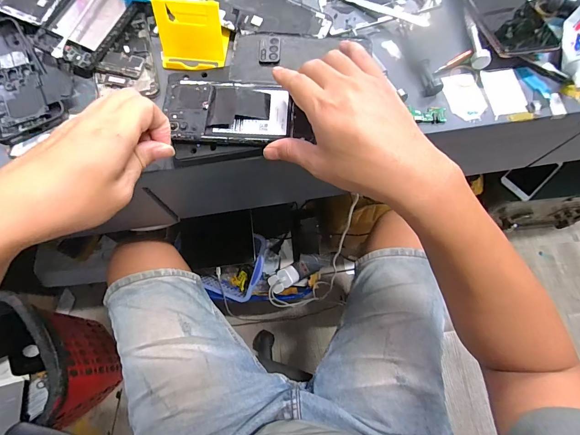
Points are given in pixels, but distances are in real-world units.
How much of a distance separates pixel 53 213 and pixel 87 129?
6.5cm

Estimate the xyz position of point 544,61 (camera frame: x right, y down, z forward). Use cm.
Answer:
(30.1, -18.4, 37.4)

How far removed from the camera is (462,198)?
247mm

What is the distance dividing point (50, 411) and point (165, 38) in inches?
26.55

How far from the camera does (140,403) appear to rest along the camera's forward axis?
1.457 feet

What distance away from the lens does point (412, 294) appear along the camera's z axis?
1.532 feet

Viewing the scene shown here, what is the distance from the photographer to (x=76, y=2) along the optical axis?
372 mm

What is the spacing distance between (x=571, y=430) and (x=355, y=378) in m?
0.262

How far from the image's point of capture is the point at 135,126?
0.253 meters

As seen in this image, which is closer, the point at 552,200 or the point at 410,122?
the point at 410,122

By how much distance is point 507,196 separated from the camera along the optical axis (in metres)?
0.778

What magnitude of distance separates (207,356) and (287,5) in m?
0.487

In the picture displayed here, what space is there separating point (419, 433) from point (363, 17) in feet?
1.789

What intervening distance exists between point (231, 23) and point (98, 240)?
82.2cm

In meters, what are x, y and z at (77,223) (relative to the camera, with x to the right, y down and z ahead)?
(-0.161, 0.004, 0.239)

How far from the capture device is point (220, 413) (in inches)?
17.34

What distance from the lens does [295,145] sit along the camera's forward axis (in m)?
0.293

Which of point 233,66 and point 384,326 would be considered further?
point 384,326

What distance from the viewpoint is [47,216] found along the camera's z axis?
0.740ft

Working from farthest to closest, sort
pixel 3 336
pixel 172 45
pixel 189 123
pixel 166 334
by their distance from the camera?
pixel 3 336, pixel 166 334, pixel 172 45, pixel 189 123

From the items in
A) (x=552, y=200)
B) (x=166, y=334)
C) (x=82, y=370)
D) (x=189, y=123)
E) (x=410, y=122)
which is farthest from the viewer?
(x=552, y=200)

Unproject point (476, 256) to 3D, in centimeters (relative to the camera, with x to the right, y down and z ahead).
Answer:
(15.2, 3.2, 25.8)

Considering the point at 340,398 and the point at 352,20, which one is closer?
the point at 352,20
